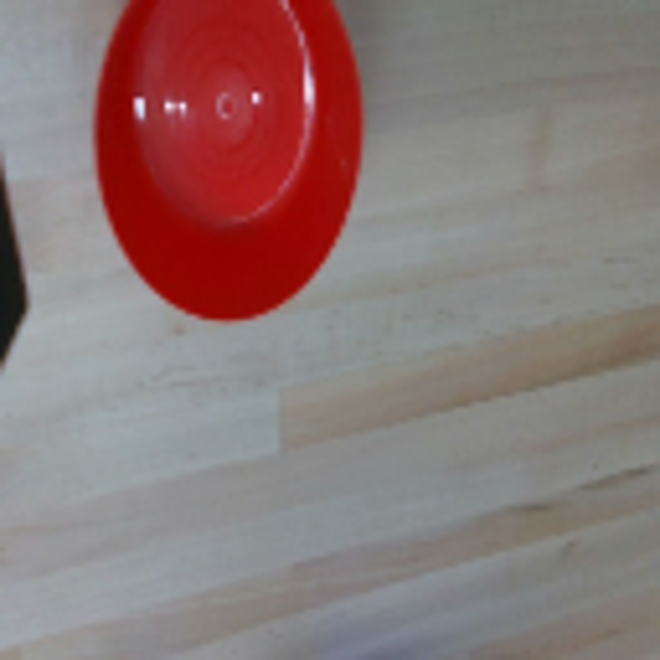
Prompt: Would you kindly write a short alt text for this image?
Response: A glossy red bowl on a pale wooden surface, with a dark object at the left edge.

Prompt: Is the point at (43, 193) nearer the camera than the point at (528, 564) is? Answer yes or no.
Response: Yes

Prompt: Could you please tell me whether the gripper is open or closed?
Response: It can't be determined from this view.

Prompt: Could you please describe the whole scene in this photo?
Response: A shiny red bowl, cut off by the top of the frame, rests on a light wooden surface made of joined strips. Part of a black object shows at the left edge, and most of the rest of the surface is bare.

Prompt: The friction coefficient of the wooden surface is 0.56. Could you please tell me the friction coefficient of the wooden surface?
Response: 0.56

